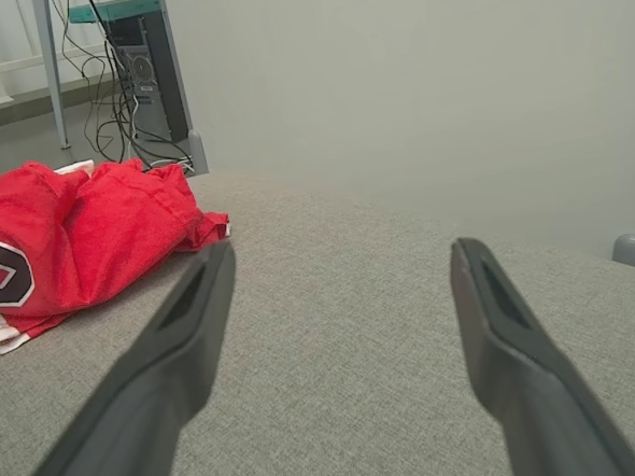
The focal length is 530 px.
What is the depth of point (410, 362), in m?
0.284
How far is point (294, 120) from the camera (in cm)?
97.2
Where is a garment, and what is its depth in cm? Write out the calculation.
Position in the image: (56, 238)
Edge pixels: (10, 172), (83, 309)
Apparent size = √((83 − 10)² + (309 − 172)²) = 155 px
Actual size ≈ 10.8 cm
Depth = focal length × actual size ÷ apparent size = 530 × 10.8 ÷ 155 = 36.9 cm
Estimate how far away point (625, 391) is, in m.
0.254
